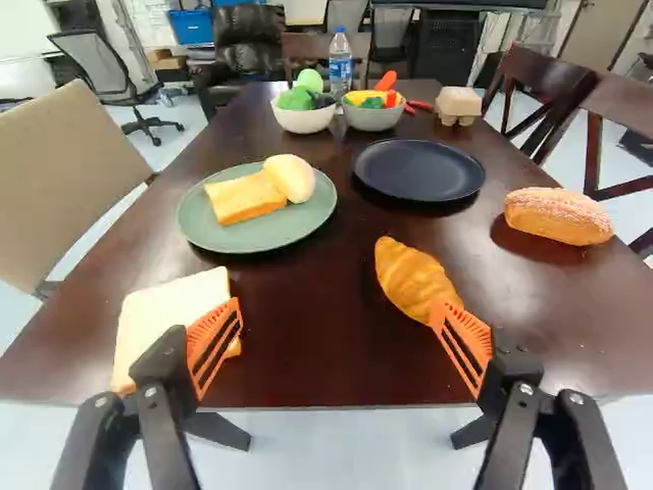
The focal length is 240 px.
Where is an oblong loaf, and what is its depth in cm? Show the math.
Location: (558, 215)
Opposite edges: (553, 240), (566, 190)
Size in the image = √((566 - 553)² + (240 - 190)²) = 52 px
True size ≈ 7.2 cm
Distance = focal length · true size / size in the image = 240 · 7.2 / 52 = 33.2 cm
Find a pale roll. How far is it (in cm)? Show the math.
Location: (291, 178)
Opposite edges: (278, 188), (305, 162)
Size in the image = √((305 - 278)² + (188 - 162)²) = 37 px
True size ≈ 6.4 cm
Distance = focal length · true size / size in the image = 240 · 6.4 / 37 = 41.5 cm
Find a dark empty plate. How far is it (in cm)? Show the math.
Location: (418, 169)
Opposite edges: (355, 159), (481, 185)
Size in the image = √((481 - 355)² + (185 - 159)²) = 129 px
True size ≈ 24.5 cm
Distance = focal length · true size / size in the image = 240 · 24.5 / 129 = 45.6 cm
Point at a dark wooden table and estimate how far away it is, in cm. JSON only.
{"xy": [306, 357], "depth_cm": 24.5}
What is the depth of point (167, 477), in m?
0.076
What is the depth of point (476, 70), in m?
3.424
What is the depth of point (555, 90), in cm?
61.2
